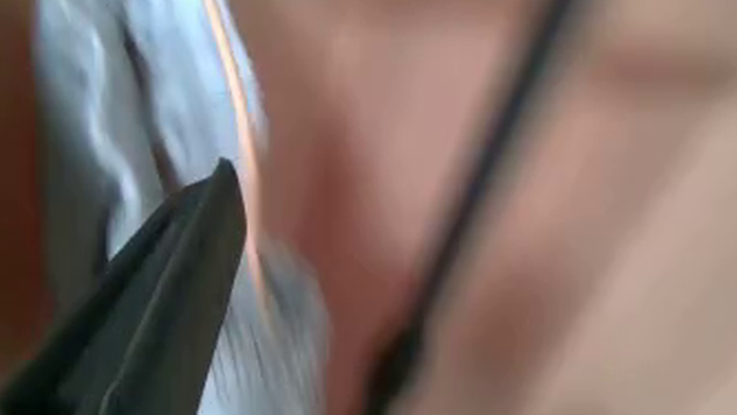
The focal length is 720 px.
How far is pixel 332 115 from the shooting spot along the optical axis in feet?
1.73

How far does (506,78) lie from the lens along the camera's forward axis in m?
0.50

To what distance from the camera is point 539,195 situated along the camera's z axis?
587 millimetres

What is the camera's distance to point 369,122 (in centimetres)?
53.2

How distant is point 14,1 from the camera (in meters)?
0.46

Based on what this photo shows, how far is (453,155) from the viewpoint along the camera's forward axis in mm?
558

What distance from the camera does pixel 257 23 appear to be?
467mm

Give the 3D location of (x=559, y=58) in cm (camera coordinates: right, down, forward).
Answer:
(13.2, -10.3, 48.7)

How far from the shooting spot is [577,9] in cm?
45.7

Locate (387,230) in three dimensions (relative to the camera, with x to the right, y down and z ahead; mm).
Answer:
(17, 20, 624)

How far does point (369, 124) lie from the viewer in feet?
1.75

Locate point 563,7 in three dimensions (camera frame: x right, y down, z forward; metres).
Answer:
(0.126, -0.129, 0.456)
